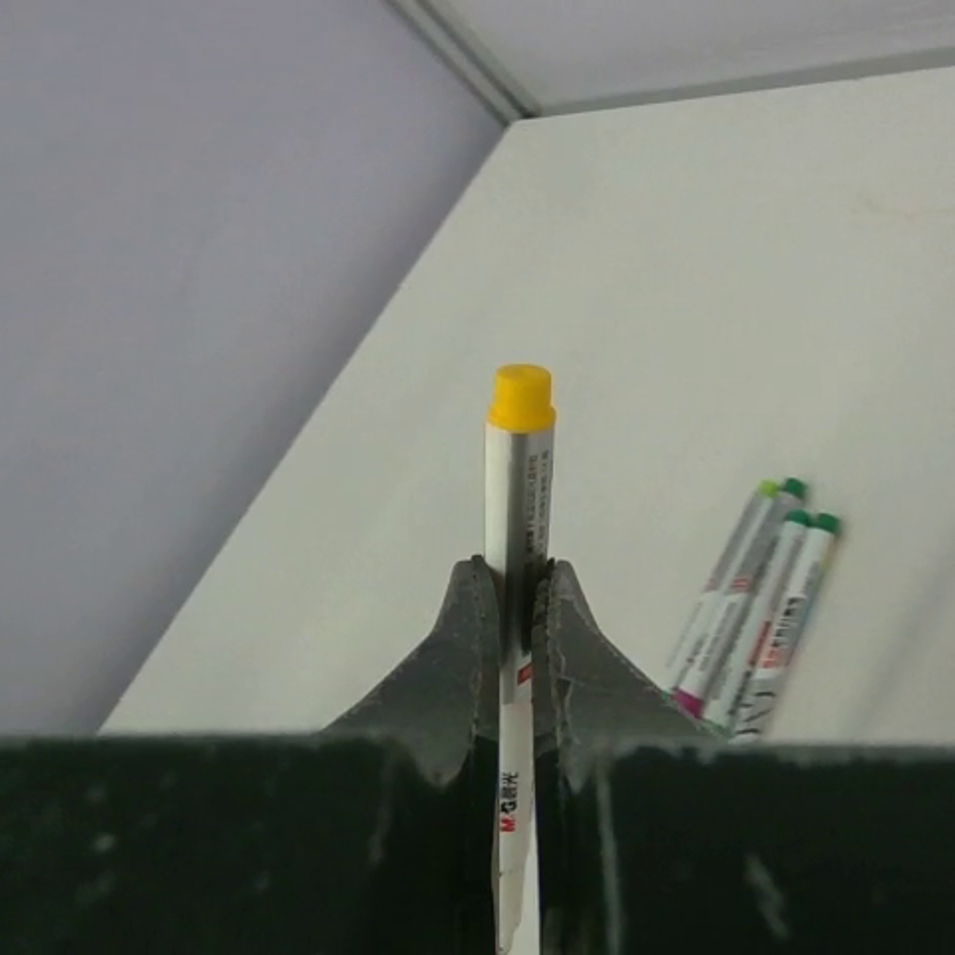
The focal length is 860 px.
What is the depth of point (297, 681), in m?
0.562
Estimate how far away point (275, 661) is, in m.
0.593
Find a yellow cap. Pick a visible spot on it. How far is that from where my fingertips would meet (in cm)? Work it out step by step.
Where the fingertips would meet: at (521, 577), depth ≈ 15.0 cm
Yellow cap: at (520, 406), depth ≈ 13.6 cm
Ahead = object depth − fingertip depth = 13.6 − 15.0 = -1.4 cm
Right of the fingertips ≈ 0.0 cm
Down from the fingertips ≈ -2.8 cm
Total distance = √(ahead² + right² + down²) = √((-1.4)² + 0.0² + (-2.8)²) = 3.1 cm
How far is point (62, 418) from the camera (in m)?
0.695
